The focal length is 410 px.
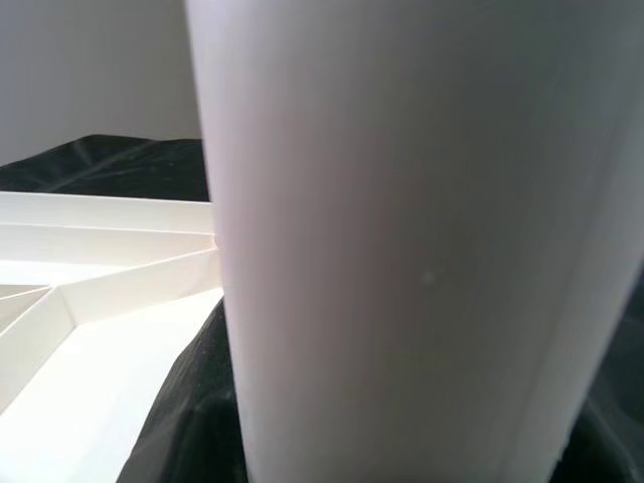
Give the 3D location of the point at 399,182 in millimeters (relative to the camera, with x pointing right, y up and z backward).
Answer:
(9, 6, -45)

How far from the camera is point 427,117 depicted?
42mm

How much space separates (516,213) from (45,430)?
19.3 centimetres

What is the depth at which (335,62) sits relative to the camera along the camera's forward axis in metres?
0.04

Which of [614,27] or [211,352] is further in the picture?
[211,352]

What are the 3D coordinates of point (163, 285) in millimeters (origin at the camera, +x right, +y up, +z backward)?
(-89, -27, -230)

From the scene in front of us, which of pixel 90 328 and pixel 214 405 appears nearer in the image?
pixel 214 405

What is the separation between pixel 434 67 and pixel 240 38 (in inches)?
0.82

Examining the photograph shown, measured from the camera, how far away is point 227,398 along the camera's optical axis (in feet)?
0.20

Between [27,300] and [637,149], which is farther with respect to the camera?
[27,300]

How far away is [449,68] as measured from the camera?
0.130 ft

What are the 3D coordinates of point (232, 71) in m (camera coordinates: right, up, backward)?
(-0.010, 0.019, -0.047)

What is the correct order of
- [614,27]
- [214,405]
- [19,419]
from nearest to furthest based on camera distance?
[614,27] → [214,405] → [19,419]

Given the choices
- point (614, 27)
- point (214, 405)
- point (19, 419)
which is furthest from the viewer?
point (19, 419)

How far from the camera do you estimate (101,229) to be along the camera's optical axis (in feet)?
0.84

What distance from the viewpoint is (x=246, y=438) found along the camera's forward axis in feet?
0.21

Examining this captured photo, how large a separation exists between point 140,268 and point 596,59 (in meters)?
0.22

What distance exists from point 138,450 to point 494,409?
0.05 metres

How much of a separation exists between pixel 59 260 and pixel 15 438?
123 millimetres

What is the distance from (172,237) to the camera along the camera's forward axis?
258 mm

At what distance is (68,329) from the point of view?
0.731 ft

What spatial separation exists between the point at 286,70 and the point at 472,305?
0.04m

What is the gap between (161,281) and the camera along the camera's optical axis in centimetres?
22.9
